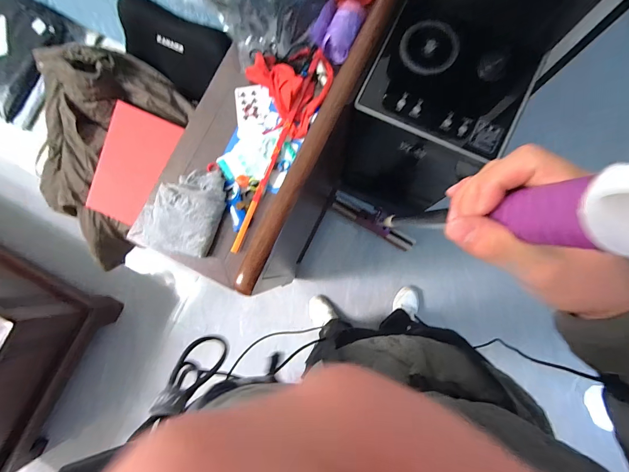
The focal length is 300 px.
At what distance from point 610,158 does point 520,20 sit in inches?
59.46

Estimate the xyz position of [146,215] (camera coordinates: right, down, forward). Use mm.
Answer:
(-339, -41, 607)

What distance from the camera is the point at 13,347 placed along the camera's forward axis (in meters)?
0.88

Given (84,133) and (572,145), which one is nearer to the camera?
(84,133)

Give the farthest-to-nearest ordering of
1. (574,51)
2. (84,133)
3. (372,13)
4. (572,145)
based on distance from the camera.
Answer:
(572,145)
(84,133)
(574,51)
(372,13)

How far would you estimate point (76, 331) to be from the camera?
111.8 centimetres

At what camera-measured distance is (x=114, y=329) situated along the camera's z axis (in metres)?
1.30

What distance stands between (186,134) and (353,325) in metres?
0.96

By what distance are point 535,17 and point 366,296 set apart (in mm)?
994

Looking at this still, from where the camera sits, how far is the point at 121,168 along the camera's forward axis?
820 millimetres

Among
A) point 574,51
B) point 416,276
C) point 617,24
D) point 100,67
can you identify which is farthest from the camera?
point 617,24

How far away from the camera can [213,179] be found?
60.9 centimetres

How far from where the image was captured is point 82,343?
1163mm

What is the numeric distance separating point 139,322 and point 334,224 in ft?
3.35

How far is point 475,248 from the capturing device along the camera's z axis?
188mm

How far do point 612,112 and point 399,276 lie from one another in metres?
1.48

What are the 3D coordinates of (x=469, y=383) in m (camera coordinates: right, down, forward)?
(0.182, 0.172, 0.350)

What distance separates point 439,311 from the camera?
1257 mm

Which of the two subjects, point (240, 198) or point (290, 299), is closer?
point (240, 198)

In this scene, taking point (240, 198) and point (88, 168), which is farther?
point (88, 168)

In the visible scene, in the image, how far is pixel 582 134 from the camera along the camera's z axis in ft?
5.55

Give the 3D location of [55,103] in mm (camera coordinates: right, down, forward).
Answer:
(-668, -342, 776)

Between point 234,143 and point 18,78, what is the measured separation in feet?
2.73
